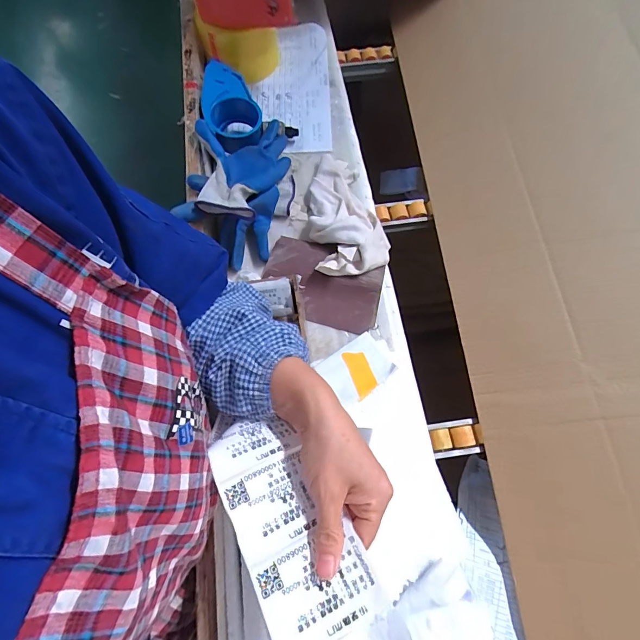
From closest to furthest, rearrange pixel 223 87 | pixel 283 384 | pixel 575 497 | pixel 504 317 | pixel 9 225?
pixel 9 225 → pixel 283 384 → pixel 575 497 → pixel 504 317 → pixel 223 87

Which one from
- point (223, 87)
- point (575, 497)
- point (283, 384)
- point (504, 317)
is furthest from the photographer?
point (223, 87)

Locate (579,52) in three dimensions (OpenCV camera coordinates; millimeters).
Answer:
(385, -395, 550)

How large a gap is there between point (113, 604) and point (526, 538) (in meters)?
0.425

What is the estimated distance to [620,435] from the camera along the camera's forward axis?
1.372 feet

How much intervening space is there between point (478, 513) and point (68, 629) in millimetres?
448

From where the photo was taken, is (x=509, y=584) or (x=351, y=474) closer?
(x=351, y=474)

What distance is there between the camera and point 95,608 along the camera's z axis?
7.23 inches

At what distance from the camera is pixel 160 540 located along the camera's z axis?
23.1 cm

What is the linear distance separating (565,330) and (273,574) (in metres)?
0.432

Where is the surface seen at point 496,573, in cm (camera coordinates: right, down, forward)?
(20.2, 29.1, 42.7)

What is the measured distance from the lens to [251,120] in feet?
1.850

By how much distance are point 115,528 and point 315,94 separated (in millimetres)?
670

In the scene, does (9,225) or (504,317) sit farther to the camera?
(504,317)

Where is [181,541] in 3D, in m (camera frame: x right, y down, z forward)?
(-0.092, 0.148, 0.249)

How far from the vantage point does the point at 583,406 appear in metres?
0.434

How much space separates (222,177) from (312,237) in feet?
0.450

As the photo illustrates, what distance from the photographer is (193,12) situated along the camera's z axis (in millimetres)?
578

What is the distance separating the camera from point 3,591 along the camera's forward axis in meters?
0.162

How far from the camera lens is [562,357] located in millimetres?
459

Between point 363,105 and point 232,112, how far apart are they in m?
0.333

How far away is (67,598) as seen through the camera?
6.93 inches

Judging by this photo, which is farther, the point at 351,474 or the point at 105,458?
the point at 351,474
